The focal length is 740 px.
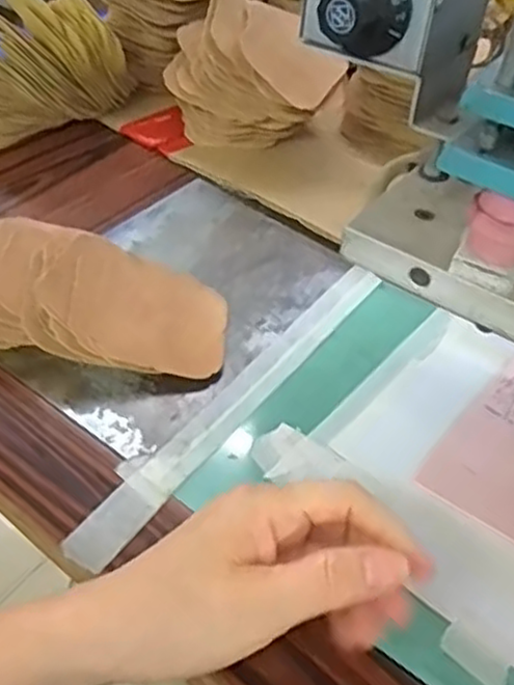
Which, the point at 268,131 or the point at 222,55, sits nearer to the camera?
the point at 222,55

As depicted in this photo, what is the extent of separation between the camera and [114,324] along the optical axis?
1.407 ft

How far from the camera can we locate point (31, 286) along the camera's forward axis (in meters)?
0.419

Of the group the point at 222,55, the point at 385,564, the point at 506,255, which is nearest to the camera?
the point at 385,564

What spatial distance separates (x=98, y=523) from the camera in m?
0.362

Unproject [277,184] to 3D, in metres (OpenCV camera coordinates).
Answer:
(0.016, -0.127, 0.585)

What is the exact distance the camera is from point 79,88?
61.2cm

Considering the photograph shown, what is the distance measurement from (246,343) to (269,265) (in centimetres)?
8.3

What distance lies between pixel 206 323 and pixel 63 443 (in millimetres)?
118

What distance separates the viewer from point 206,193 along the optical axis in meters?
0.581

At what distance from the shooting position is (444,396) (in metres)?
0.442

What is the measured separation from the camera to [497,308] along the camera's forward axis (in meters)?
0.346

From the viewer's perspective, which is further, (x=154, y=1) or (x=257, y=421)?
(x=154, y=1)

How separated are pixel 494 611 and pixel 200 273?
270 mm

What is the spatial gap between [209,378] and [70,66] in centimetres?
32.1

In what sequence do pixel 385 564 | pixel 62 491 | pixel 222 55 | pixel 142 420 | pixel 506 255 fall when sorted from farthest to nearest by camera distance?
pixel 222 55, pixel 142 420, pixel 62 491, pixel 506 255, pixel 385 564

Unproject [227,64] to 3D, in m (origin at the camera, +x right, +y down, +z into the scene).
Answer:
(-0.023, -0.214, 0.557)

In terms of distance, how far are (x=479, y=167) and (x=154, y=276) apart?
0.231m

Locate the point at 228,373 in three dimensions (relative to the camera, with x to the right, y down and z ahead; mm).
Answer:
(-17, 18, 440)

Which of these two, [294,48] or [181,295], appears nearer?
[181,295]

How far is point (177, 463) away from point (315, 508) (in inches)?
4.30

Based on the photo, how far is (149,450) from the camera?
1.302 ft

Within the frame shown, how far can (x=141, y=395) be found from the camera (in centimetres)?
42.6
